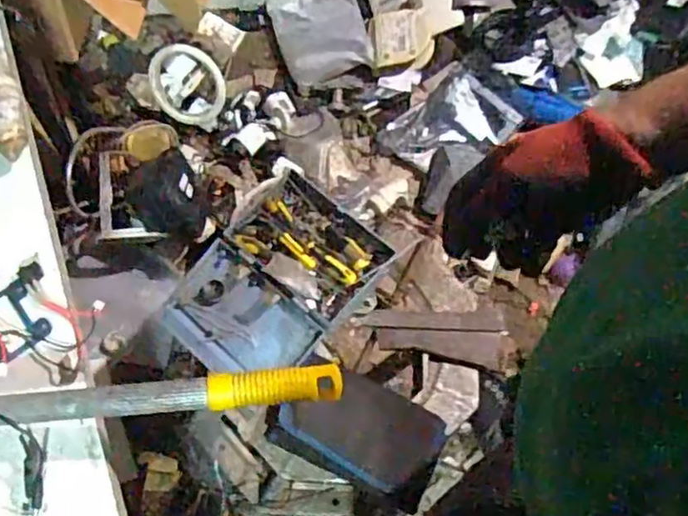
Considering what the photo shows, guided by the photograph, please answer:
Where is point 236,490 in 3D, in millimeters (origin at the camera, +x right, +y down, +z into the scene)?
(-197, 425, 1174)

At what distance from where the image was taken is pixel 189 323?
934mm

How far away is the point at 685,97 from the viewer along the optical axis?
17.75 inches

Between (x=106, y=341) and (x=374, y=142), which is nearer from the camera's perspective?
(x=106, y=341)

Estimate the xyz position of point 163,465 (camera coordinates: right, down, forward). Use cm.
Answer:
(-32.8, 37.8, 115.9)

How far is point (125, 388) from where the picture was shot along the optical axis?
0.514 m

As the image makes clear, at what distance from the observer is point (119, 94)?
4.714ft

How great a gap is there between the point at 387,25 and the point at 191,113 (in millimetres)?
468

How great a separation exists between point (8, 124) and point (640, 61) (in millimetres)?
1285

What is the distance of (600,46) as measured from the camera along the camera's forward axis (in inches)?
56.99

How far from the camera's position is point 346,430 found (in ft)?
2.811

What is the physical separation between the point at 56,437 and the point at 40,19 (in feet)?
2.480

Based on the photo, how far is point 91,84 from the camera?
141.5 cm

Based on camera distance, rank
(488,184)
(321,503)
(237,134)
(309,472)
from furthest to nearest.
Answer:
(237,134) → (321,503) → (309,472) → (488,184)

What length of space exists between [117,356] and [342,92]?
73.7 cm

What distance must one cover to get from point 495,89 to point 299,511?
933 mm

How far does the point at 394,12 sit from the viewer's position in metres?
1.475

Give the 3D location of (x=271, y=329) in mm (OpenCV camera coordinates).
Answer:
(-102, 101, 912)

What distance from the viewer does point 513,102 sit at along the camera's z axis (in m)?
1.421

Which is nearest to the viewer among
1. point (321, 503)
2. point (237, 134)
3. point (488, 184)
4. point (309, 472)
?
point (488, 184)

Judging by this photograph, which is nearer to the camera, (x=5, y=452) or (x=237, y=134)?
(x=5, y=452)

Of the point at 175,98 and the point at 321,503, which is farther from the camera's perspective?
the point at 175,98

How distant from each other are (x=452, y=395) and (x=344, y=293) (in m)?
0.217
